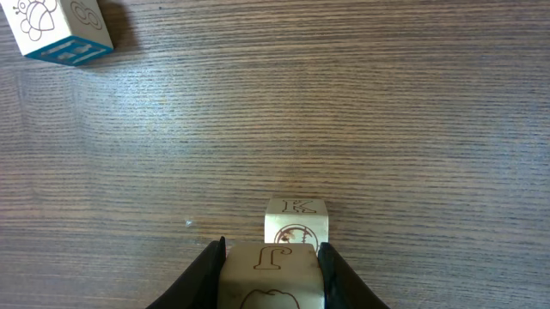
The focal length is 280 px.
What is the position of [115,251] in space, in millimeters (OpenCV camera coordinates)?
(-102, 64, 181)

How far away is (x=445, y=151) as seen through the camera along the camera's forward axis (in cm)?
15.0

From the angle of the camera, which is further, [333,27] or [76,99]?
[76,99]

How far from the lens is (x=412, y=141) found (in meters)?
0.151

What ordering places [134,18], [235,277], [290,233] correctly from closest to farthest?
[235,277]
[290,233]
[134,18]

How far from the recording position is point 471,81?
0.144 meters

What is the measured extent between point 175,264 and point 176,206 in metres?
0.039

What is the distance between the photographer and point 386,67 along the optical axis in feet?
0.483

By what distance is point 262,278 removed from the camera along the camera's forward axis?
0.243 ft

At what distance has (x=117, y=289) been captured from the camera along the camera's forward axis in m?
0.185

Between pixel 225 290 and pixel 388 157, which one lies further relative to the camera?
pixel 388 157

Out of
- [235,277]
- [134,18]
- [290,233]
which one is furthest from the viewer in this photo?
[134,18]

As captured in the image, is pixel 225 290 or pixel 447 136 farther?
pixel 447 136

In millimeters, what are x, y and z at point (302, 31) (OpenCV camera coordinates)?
(16, -66, 149)

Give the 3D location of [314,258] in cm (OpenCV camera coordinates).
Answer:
(1.3, 3.2, 8.4)

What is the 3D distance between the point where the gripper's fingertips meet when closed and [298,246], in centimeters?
1.1

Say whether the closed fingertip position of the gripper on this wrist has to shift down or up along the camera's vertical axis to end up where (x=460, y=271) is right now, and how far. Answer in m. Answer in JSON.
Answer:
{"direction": "down", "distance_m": 0.033}

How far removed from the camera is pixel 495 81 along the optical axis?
14.2cm

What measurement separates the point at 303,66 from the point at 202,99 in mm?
60

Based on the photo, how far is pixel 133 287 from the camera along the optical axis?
0.601ft

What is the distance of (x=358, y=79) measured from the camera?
0.150 m

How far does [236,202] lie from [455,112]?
131 millimetres

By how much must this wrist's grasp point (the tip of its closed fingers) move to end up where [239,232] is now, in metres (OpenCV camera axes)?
(-0.020, 0.013, 0.075)

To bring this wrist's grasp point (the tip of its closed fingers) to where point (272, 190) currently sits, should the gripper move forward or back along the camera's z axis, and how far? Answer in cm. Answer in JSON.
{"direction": "forward", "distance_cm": 6.9}

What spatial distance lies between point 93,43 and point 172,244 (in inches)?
4.84

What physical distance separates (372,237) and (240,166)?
8.7 cm

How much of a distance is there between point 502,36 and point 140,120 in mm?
200
